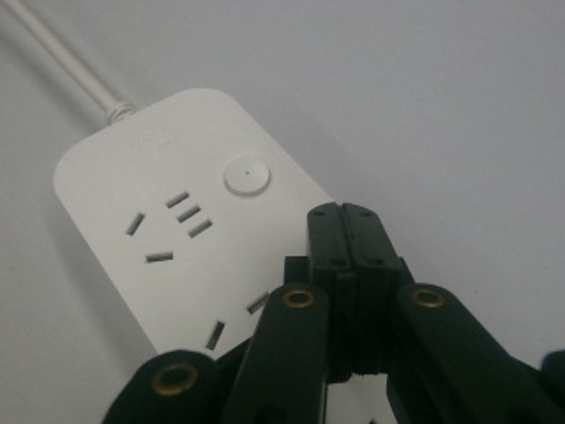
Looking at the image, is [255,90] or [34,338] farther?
[255,90]

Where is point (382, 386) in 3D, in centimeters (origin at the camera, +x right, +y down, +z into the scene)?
(2.1, 3.6, 7.9)

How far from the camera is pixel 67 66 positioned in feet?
0.53

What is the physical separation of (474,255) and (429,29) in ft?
0.45

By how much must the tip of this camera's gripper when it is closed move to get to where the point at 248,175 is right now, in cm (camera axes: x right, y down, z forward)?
(-2.4, -2.0, 1.1)

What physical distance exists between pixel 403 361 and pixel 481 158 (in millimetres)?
135

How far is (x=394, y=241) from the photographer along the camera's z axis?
0.494 ft

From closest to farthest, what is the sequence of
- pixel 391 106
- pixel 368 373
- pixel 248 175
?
pixel 368 373, pixel 248 175, pixel 391 106

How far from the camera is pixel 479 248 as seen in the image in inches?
5.91

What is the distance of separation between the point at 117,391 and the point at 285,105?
0.13 m

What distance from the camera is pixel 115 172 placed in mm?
124

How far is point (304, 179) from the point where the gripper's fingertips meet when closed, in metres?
0.02

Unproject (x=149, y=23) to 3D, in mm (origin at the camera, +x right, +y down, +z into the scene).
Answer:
(-71, -100, 206)

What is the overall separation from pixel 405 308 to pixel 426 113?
0.14 m

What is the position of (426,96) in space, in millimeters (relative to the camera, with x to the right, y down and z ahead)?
(72, -58, 188)

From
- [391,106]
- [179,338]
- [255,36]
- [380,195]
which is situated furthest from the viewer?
[255,36]

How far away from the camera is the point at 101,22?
0.20m

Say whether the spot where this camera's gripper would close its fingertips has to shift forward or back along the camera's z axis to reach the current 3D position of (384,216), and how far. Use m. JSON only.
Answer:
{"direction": "forward", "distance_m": 0.044}

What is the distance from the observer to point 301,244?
11.1 cm

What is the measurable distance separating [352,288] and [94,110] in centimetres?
15.4

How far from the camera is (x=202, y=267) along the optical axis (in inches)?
4.31

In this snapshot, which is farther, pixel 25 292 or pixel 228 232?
pixel 25 292

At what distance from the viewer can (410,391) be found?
6.6cm

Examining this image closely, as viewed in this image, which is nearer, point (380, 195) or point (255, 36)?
point (380, 195)

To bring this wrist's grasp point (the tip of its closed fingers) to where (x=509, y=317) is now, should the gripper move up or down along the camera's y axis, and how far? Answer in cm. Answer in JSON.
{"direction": "down", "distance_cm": 3.0}

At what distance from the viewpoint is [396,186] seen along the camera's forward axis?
0.16 meters

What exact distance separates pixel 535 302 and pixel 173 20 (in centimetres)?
21.7
